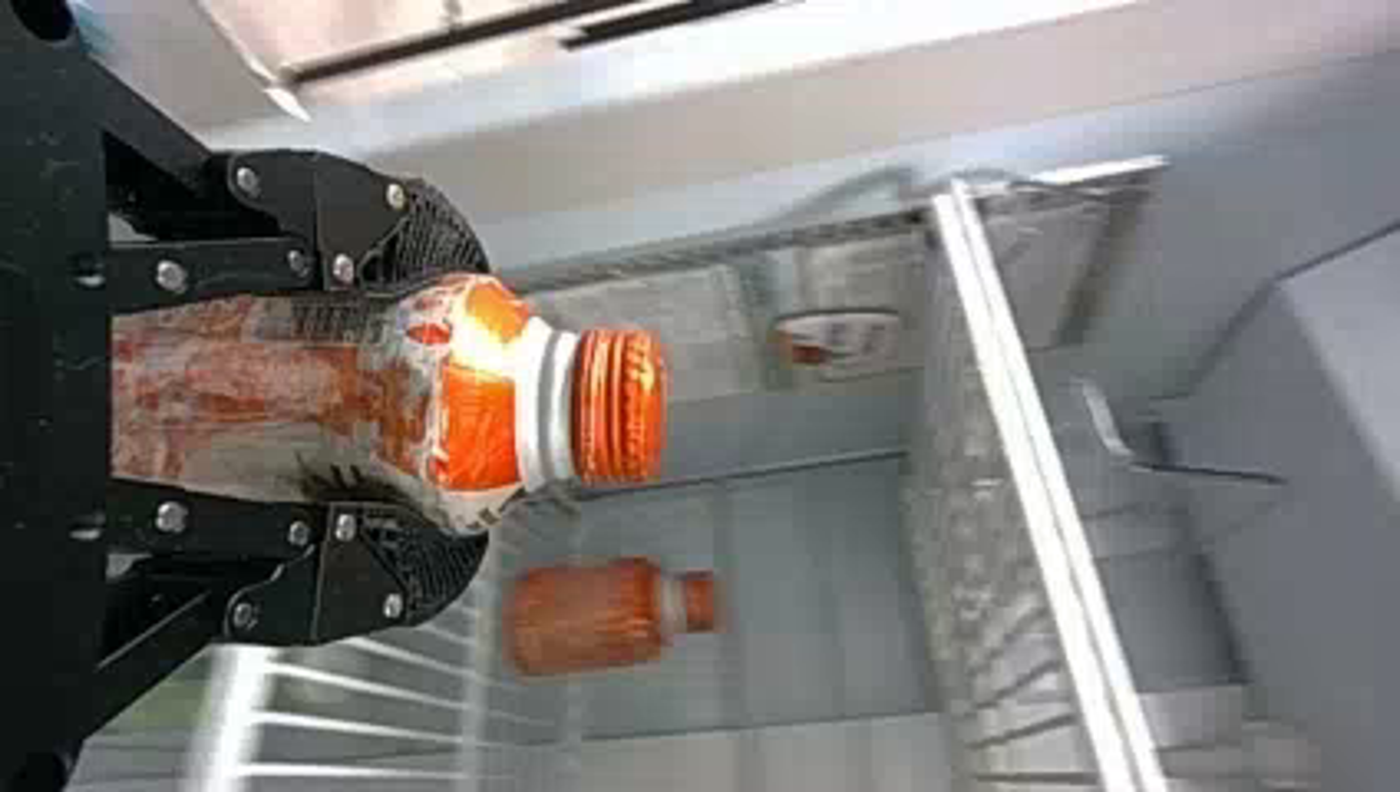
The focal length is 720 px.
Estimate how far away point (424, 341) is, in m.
0.14
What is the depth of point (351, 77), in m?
1.29
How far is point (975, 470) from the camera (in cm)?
33.7
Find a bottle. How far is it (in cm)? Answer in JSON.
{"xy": [595, 618], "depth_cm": 42.6}
